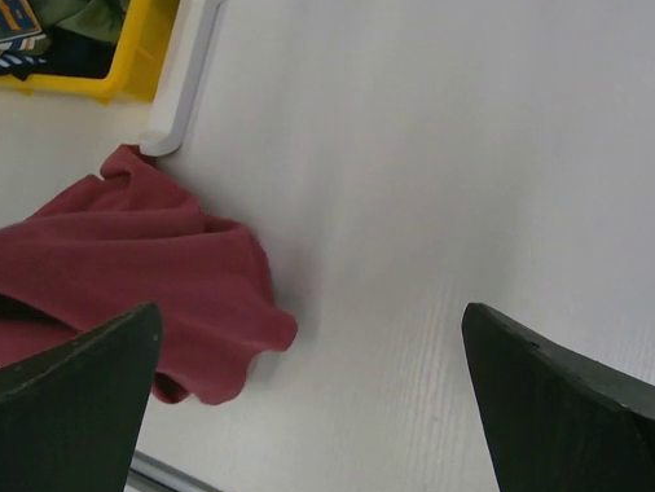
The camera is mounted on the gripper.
Find how much deeper the surface at <183, 332> is than the surface at <22, 369> in this image. Answer in cm. Approximately 22.8 cm.
Work out which of the surface at <583, 58> and the surface at <629, 433> is closer to the camera. Going with the surface at <629, 433>.
Please report the distance between the lens and the surface at <559, 342>. Answer in cm. Roughly 32.4 cm from the viewpoint.
The surface at <22, 369> to the surface at <457, 89>, how far in cm? Looks like 35.3 cm.
